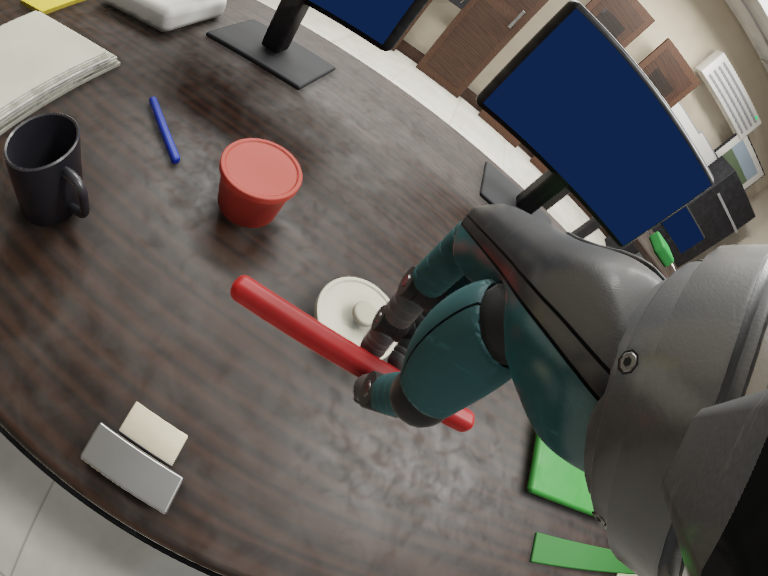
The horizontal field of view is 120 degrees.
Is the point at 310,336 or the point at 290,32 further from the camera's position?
the point at 290,32

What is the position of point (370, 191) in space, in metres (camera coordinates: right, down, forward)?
(-0.023, -0.161, 0.597)

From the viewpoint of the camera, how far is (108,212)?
1.104ft

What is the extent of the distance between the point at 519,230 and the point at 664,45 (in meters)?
3.834

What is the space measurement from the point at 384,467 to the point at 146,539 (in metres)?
0.274

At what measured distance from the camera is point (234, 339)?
36.3 centimetres

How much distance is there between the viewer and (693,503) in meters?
0.015

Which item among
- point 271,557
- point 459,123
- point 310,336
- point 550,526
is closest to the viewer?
point 310,336

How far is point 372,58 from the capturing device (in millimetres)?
2701

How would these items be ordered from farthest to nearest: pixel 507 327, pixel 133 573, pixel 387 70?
pixel 387 70
pixel 133 573
pixel 507 327

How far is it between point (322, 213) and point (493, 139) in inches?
124.27

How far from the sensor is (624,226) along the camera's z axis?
0.771 meters

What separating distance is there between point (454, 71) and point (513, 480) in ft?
11.495

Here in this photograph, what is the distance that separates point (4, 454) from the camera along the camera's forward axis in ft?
1.711

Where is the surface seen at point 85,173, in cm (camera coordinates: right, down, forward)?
(-37.3, -14.3, 33.4)

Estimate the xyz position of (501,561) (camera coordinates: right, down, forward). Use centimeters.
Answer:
(16.2, 37.8, 38.9)

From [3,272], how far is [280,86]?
22.38 inches

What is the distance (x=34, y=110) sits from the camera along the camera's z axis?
307mm

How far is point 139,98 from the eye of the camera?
0.425 m

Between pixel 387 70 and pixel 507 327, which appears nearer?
pixel 507 327

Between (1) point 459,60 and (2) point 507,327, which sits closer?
(2) point 507,327

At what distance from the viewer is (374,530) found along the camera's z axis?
0.337m

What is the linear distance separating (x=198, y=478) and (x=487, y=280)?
323 millimetres
